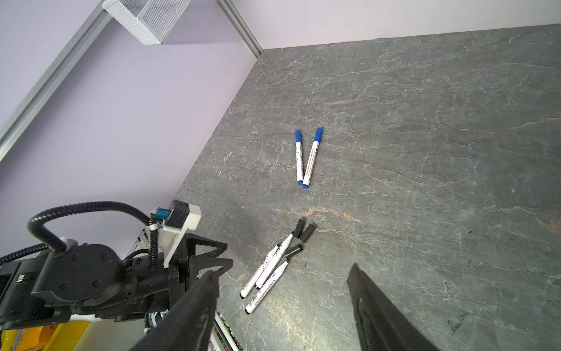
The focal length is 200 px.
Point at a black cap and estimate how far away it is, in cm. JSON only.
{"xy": [304, 237], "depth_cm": 37.6}
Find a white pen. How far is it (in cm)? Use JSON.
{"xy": [256, 275], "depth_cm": 39.9}
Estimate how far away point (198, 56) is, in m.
0.660
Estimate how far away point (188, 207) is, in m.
0.309
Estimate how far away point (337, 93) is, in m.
0.487
